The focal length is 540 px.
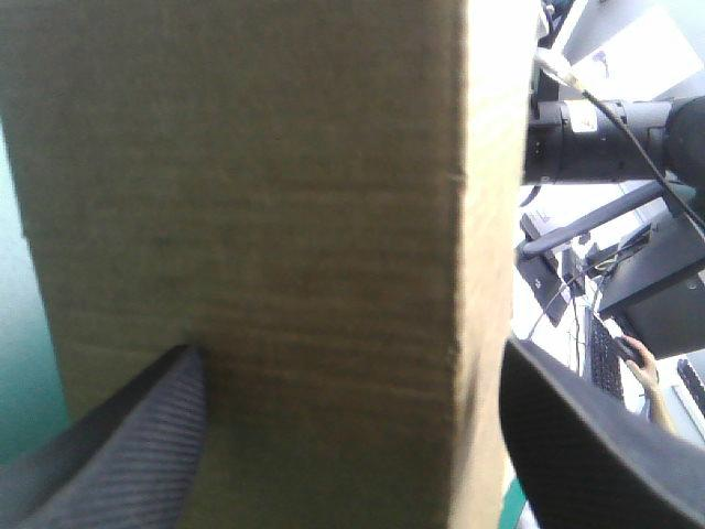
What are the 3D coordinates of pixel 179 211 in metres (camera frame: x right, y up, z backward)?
(-0.035, 0.005, -0.112)

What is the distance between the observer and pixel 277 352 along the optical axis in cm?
11.3

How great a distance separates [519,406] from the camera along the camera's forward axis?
0.107 metres

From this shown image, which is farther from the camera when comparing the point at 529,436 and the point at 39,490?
the point at 529,436

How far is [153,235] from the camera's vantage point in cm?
11.7

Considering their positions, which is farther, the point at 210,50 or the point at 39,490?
the point at 210,50

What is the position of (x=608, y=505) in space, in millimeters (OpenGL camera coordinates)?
(36, -37, -75)

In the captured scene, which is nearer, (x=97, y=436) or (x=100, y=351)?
(x=97, y=436)

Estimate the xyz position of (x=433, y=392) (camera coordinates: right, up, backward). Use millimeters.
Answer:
(16, -29, -103)

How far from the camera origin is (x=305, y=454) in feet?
0.389

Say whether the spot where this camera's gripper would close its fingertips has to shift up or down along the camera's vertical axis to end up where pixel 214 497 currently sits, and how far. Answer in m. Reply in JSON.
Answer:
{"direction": "down", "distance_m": 0.032}

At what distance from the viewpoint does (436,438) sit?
0.106 meters

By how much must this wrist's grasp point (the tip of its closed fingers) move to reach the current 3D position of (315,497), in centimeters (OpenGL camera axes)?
(-0.9, -2.6, -0.1)

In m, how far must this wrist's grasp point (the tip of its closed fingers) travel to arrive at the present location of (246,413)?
0.025

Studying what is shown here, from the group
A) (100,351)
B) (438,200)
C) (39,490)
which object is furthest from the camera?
(100,351)

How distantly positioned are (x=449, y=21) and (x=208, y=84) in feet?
0.149

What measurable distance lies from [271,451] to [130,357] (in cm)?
4.0

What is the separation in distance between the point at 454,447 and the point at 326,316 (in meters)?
0.035

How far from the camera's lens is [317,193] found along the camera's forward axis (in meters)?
0.100

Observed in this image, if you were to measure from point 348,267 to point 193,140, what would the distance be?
0.128 feet

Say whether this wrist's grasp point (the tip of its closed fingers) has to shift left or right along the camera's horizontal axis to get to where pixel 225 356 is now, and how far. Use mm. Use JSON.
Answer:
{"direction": "left", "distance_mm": 28}

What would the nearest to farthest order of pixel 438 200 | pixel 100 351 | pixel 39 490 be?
pixel 39 490, pixel 438 200, pixel 100 351

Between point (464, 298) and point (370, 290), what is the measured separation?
0.017 meters

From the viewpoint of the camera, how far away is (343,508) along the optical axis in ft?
0.392

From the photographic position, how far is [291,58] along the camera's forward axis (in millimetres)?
95

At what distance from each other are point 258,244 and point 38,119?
0.190 ft

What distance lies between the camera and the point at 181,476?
0.105 meters
